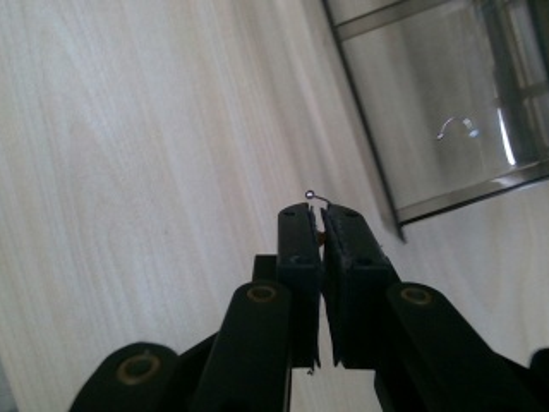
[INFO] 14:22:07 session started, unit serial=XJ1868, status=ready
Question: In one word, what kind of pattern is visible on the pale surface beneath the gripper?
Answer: Woodgrain

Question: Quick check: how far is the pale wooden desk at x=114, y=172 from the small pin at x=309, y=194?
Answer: About 9.3 cm.

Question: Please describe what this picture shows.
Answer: A black two-fingered gripper holds a small, shiny, ball-tipped metal piece above a pale surface, beside a transparent container with a small curved metallic object in it.

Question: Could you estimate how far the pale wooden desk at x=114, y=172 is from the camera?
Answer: About 17.6 cm.

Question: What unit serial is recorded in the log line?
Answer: The recorded unit serial is XJ1868.

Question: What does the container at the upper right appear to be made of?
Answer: Clear plastic or glass

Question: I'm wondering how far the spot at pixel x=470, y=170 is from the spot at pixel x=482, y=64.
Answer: About 5.2 cm.

